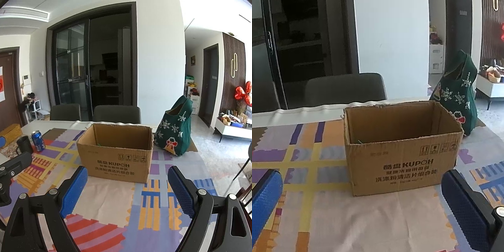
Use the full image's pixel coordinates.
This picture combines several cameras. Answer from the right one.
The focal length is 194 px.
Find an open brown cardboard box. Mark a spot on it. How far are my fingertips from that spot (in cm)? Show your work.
Where the fingertips would meet: pixel (361, 166), depth ≈ 13.1 cm
Open brown cardboard box: pixel (395, 154), depth ≈ 34.5 cm
Ahead = object depth - fingertip depth = 34.5 - 13.1 = 21.4 cm
Right of the fingertips ≈ 6.3 cm
Down from the fingertips ≈ 3.5 cm
Straight-line distance = √(ahead² + right² + down²) = √(21.4² + 6.3² + 3.5²) = 22.6 cm
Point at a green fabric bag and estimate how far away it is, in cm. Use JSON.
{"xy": [458, 94], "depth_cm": 52.2}
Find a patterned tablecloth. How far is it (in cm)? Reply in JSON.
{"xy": [332, 232], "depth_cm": 32.4}
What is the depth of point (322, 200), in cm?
39.8
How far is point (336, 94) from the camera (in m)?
0.87
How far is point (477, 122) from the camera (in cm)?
62.5
